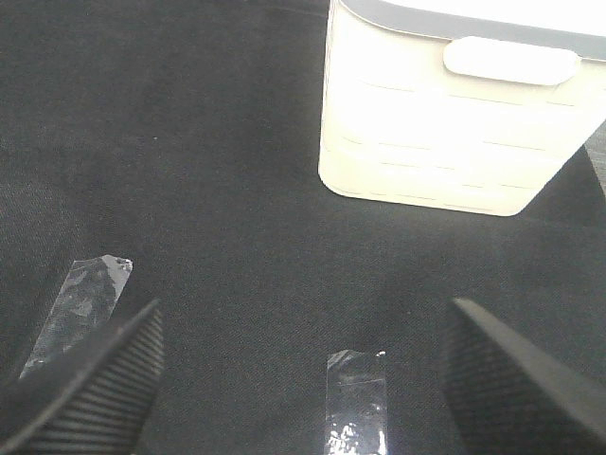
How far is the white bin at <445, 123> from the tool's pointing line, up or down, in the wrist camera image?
up by 0.3 cm

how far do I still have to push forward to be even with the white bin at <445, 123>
roughly 27.2 cm

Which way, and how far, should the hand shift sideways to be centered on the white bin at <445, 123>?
right by 11.8 cm

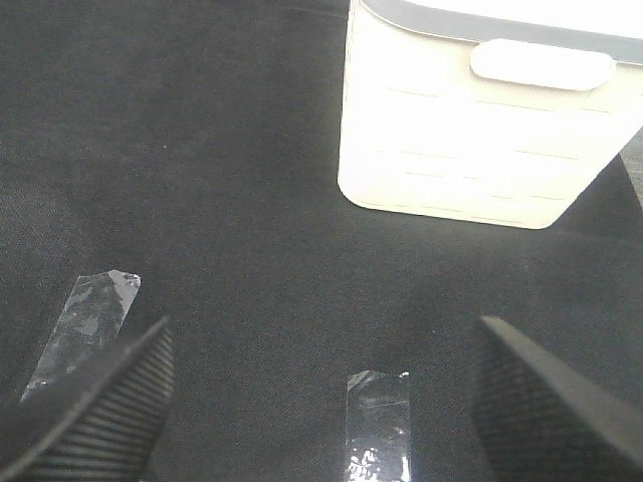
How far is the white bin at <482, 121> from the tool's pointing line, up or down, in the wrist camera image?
up by 1.1 cm

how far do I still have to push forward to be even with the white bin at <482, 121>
roughly 26.5 cm

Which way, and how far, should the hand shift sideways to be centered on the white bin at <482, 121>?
right by 12.2 cm

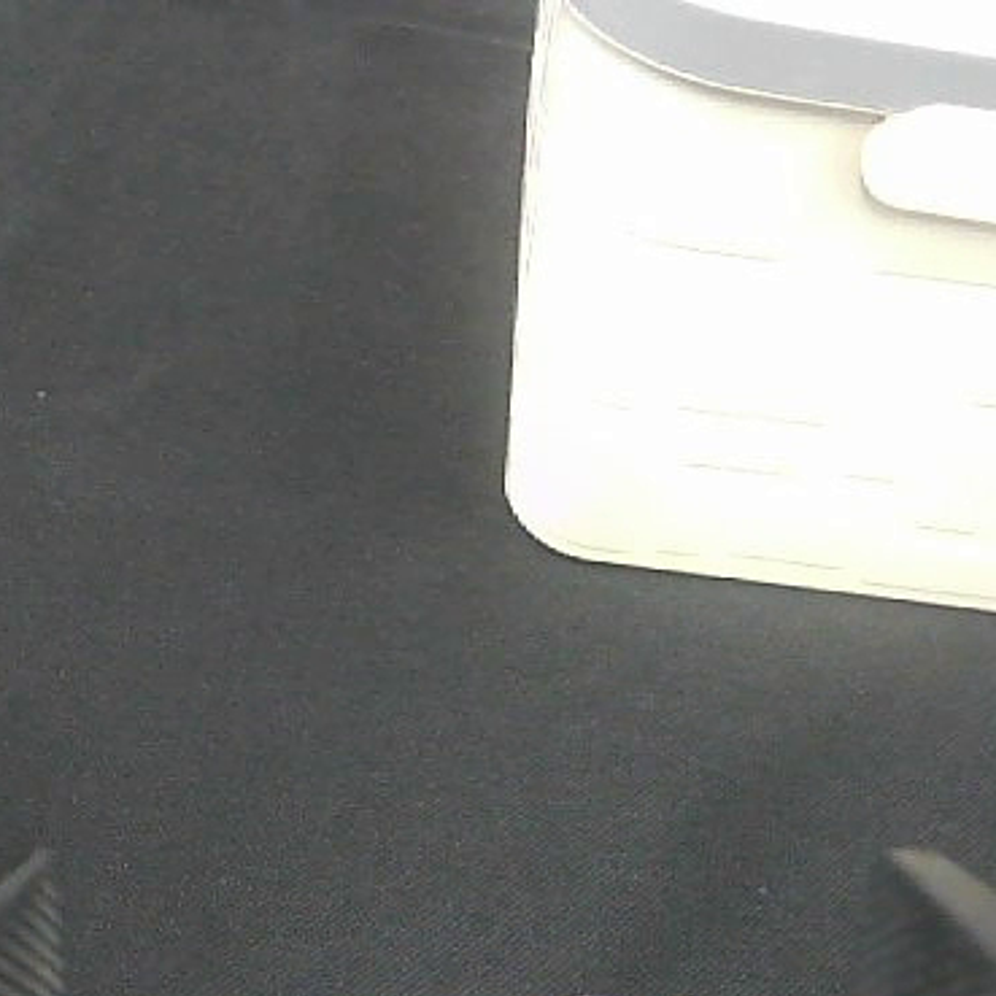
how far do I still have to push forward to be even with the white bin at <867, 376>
roughly 27.8 cm

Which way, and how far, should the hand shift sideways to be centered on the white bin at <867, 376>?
right by 12.1 cm

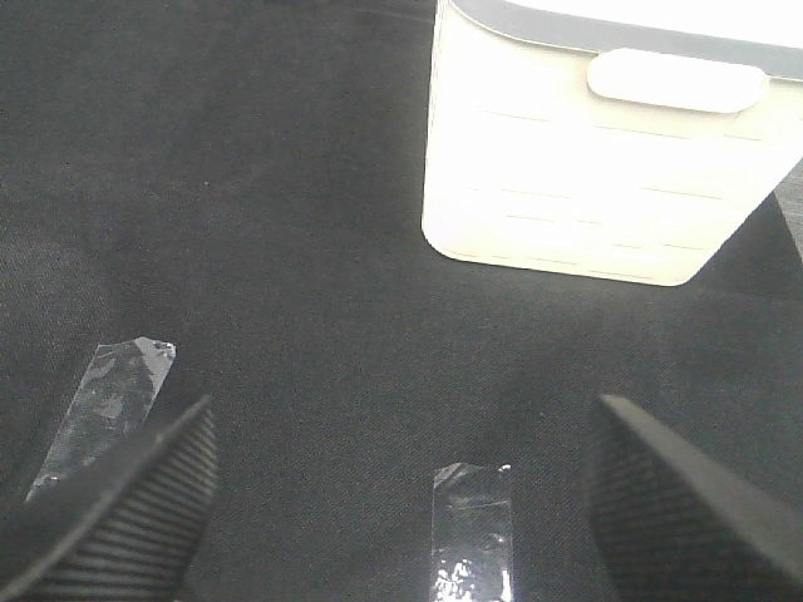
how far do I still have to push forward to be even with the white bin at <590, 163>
roughly 27.2 cm

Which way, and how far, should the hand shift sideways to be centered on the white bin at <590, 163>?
right by 11.8 cm

